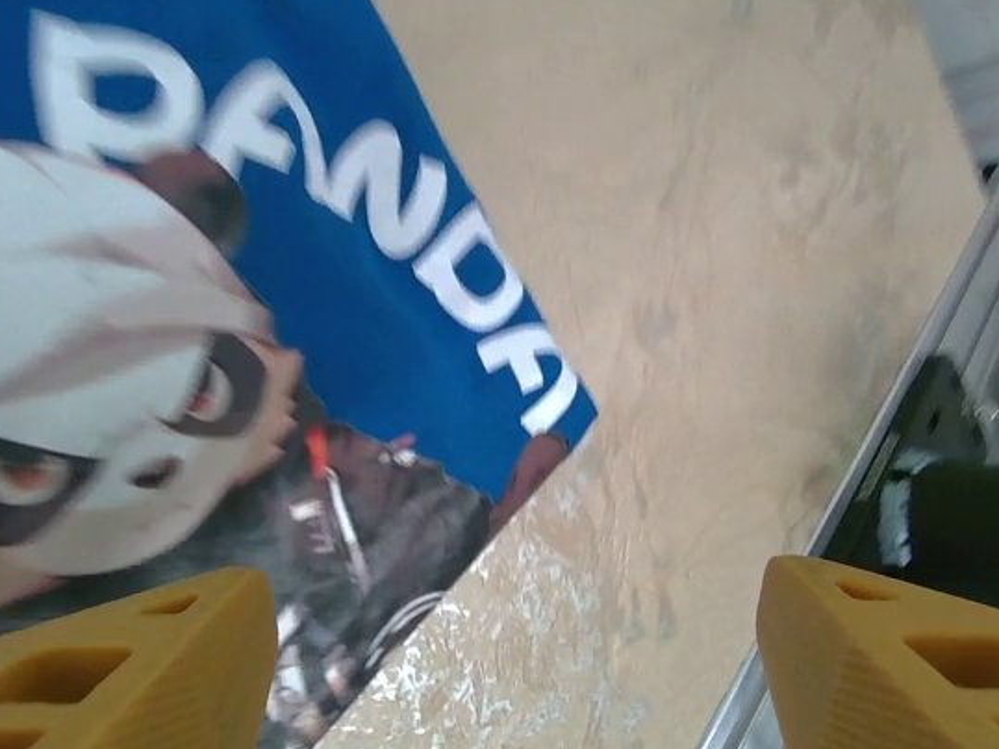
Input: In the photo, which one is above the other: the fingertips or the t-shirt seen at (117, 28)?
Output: the t-shirt seen at (117, 28)
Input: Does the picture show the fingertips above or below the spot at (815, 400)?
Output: below
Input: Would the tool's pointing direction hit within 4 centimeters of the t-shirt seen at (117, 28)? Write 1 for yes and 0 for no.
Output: 0
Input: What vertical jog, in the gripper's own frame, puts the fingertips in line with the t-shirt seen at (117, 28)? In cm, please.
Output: up: 6.4 centimeters
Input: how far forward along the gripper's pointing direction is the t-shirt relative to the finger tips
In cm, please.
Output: 7.7 centimeters
